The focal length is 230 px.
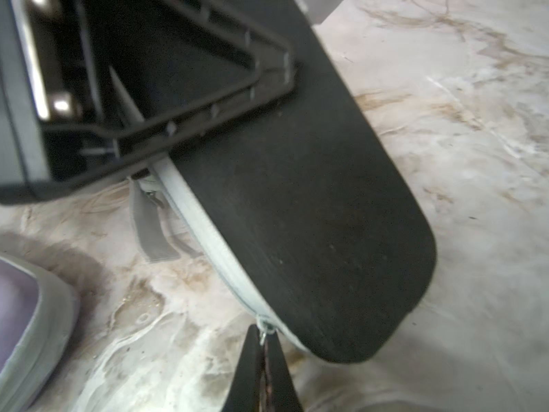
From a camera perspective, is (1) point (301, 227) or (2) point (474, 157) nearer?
(1) point (301, 227)

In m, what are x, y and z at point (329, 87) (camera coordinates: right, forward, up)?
(0.022, 0.097, 0.046)

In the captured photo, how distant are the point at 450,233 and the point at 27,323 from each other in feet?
0.757

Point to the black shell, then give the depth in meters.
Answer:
(310, 214), 0.082 meters

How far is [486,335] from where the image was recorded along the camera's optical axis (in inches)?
4.30

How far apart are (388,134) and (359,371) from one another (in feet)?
0.465

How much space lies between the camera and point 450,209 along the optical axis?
138mm

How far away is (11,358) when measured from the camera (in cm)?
10.6

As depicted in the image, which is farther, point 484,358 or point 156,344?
point 156,344

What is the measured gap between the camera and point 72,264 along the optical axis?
170 millimetres

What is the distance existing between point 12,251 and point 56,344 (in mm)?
129

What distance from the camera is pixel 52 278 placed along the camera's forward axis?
138mm

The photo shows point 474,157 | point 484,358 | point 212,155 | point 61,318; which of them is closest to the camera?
point 212,155

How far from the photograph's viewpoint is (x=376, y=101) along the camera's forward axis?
190 mm

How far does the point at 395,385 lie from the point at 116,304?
0.542ft

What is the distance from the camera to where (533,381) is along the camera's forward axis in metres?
0.100

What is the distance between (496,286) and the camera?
11.7cm

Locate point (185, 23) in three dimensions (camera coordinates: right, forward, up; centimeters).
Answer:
(-2.9, 7.2, 5.4)
